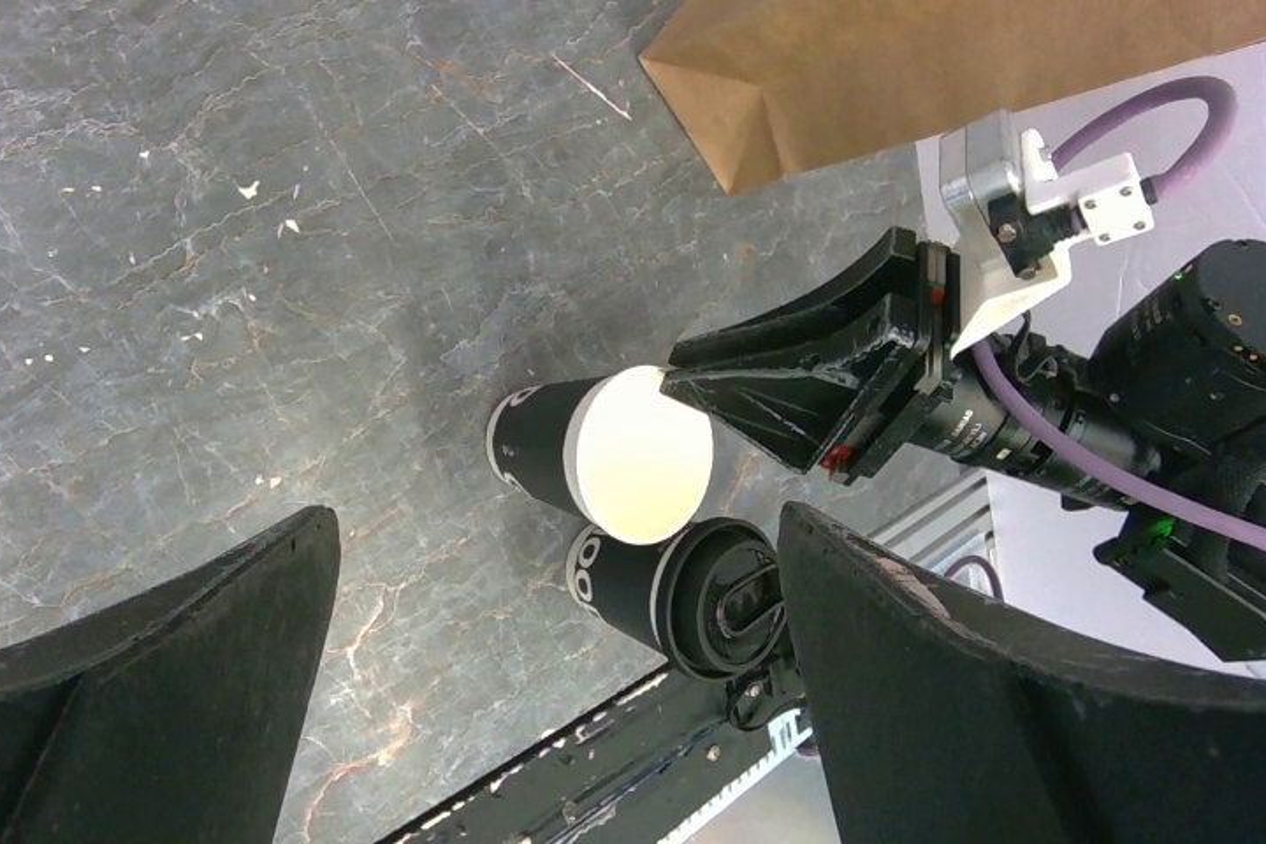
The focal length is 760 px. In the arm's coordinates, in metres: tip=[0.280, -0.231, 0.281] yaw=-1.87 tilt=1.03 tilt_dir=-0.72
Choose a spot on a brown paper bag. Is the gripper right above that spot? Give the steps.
Brown paper bag: pixel (802, 83)
Spot straight below the gripper: (246, 470)
Error right in the picture ≈ 0.309 m
Error up in the picture ≈ 0.238 m
Picture right, in the arm's axes = (cos(yaw), sin(yaw)) = (cos(-1.87), sin(-1.87)) = (-0.295, -0.956)
Picture up, in the arm's axes = (-sin(yaw), cos(yaw)) = (0.956, -0.295)
Move = error right × picture right + error up × picture up = 0.309 × (-0.295, -0.956) + 0.238 × (0.956, -0.295) = (0.136, -0.366) m
Goal = tip + move = (0.280, -0.231) + (0.136, -0.366) = (0.416, -0.597) m
Distance to move = √(0.136² + (-0.366)²) = 0.390 m
Lined up (within 0.02 m)? 0.390 ≥ 0.02, so no
